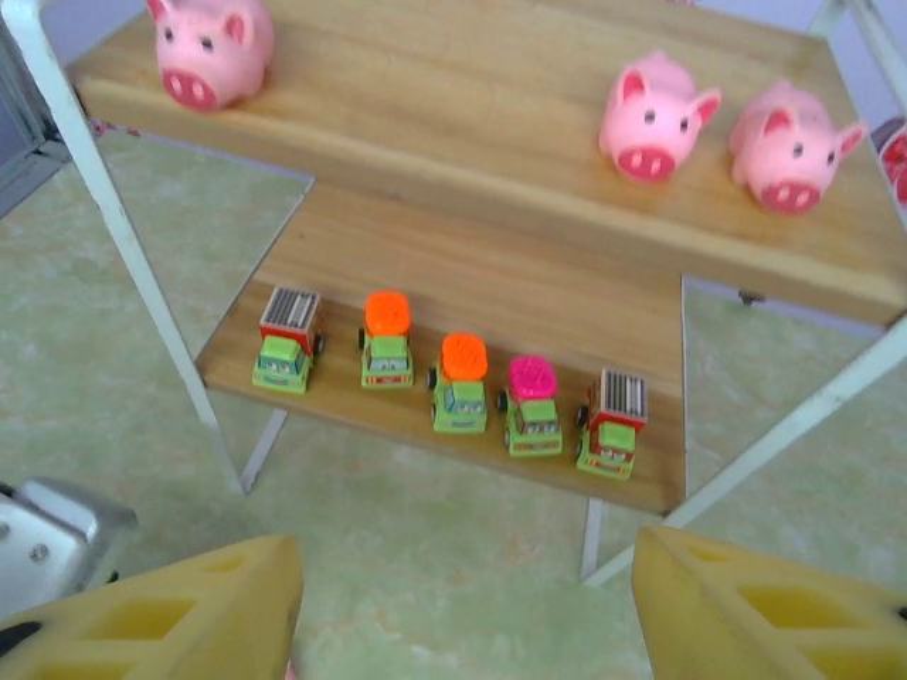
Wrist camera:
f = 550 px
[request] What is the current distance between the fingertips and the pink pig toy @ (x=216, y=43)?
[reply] roughly 16.2 centimetres
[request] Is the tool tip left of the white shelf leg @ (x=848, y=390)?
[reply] yes
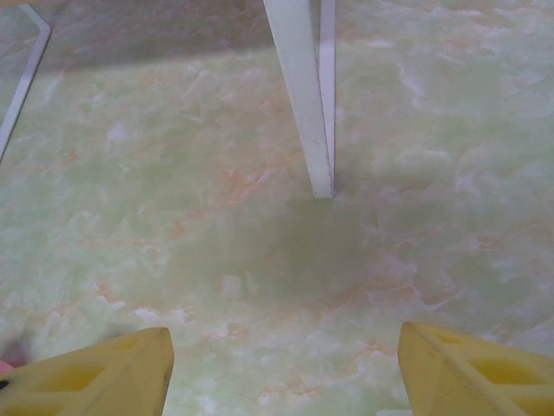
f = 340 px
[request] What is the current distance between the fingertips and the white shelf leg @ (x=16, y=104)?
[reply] roughly 35.1 centimetres
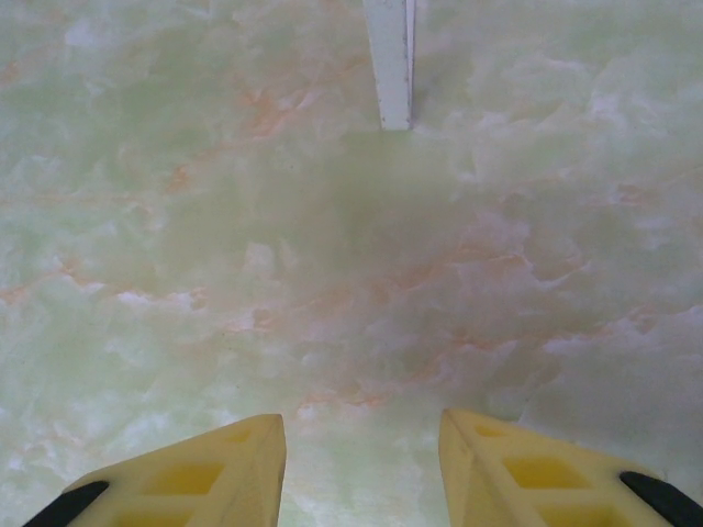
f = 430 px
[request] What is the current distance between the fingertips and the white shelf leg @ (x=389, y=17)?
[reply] roughly 11.1 centimetres
